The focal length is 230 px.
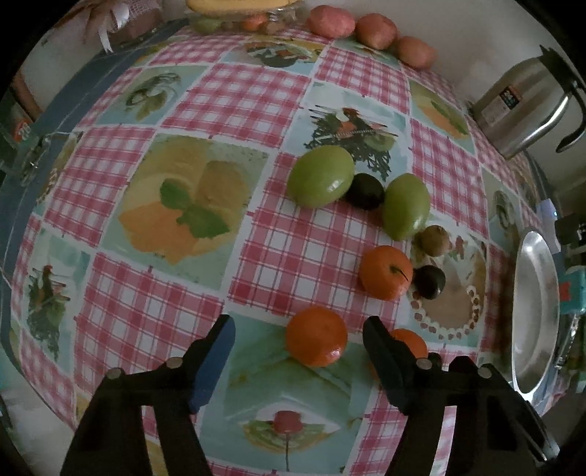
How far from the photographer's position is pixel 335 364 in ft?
0.471

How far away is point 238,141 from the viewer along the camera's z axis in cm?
16.9

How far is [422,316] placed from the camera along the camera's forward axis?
0.530ft

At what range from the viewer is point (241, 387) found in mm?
129

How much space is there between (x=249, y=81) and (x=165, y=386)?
0.270 metres

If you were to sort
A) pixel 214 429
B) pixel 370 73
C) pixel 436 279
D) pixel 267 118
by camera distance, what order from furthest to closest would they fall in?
pixel 370 73 > pixel 267 118 > pixel 436 279 > pixel 214 429

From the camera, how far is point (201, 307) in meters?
0.138

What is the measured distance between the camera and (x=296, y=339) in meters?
0.120

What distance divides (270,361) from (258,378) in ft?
0.050

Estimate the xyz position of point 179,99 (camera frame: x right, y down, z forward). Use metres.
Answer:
(-0.125, -0.169, 0.172)

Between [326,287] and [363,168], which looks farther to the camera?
[363,168]

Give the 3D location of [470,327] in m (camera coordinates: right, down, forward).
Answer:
(0.173, 0.070, 0.167)

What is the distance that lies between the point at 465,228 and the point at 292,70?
0.265 m

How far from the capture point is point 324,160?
13.6cm

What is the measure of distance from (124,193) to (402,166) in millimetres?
257

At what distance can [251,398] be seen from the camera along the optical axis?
128mm

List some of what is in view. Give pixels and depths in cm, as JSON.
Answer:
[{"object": "kiwi", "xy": [433, 240], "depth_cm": 15.7}, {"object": "orange", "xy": [316, 335], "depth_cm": 11.9}]

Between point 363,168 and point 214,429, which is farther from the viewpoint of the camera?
point 363,168
